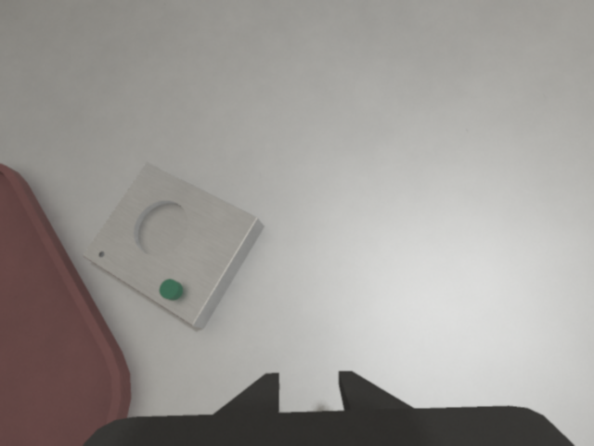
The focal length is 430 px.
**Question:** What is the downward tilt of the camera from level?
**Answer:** 68 degrees

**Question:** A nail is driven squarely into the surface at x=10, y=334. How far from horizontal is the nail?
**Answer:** 90 degrees

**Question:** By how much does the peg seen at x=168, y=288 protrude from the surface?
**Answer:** 0.7 cm

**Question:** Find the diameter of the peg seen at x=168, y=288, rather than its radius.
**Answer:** 1.3 cm

